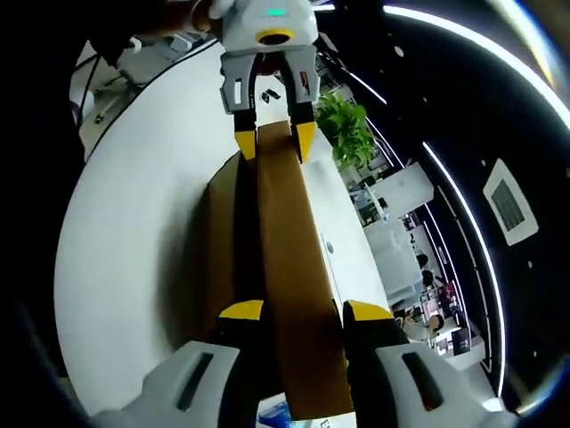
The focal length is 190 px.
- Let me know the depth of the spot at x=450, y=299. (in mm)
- ~2183 mm
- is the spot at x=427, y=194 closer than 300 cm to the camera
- no
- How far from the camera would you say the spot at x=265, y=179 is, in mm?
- ~167 mm
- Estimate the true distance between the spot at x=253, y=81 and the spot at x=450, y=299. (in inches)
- ~143.1 in
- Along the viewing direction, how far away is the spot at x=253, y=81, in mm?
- ~147 mm
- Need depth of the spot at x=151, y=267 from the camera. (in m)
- ~0.158 m
